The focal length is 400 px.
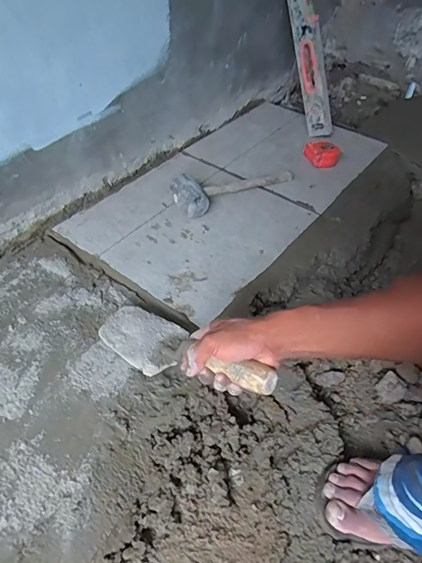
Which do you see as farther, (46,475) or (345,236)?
(345,236)

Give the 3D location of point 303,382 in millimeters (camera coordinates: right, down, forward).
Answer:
(147, 160, 630)

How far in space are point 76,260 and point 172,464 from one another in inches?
16.13

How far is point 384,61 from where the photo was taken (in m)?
1.287

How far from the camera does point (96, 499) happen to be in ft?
1.592

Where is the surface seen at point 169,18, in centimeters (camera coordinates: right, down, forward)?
(-8.3, -52.9, 80.1)

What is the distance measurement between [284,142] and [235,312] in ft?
1.895

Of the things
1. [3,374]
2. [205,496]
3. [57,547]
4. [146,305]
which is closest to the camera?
[57,547]

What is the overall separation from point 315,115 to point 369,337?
79.3cm

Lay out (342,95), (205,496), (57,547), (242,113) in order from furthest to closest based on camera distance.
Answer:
(342,95) → (242,113) → (205,496) → (57,547)

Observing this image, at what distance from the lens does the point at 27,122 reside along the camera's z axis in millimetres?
661

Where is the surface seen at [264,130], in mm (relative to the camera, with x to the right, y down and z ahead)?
(146, -411, 1086)

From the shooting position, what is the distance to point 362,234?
2.710ft

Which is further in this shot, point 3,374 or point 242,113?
point 242,113

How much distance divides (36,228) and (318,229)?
22.29 inches

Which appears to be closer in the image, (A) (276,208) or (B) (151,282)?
(B) (151,282)

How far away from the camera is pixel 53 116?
27.40 inches

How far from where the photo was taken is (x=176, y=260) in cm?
75.1

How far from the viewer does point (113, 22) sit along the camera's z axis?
70.1cm

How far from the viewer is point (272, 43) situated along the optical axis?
109.7cm

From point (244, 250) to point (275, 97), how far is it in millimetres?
708

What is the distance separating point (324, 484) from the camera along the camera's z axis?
523 mm

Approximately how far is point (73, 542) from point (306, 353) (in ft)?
1.129
